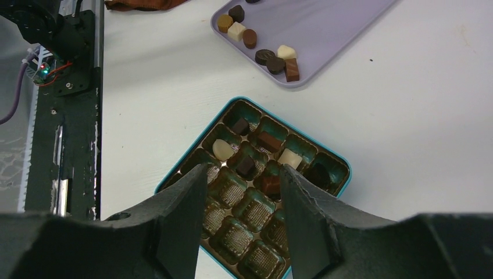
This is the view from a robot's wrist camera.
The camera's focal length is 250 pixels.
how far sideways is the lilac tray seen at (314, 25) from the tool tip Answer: Right by 12.2 cm.
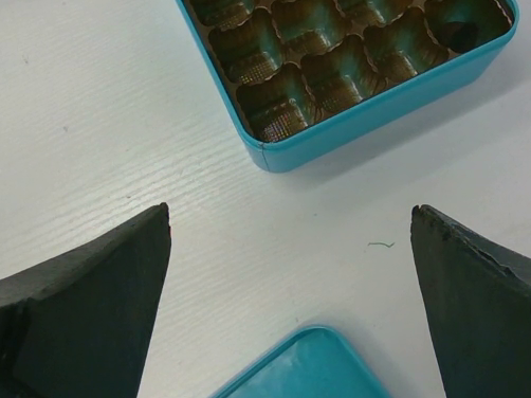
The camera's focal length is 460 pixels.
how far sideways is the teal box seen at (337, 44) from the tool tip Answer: Right by 2.9 cm.
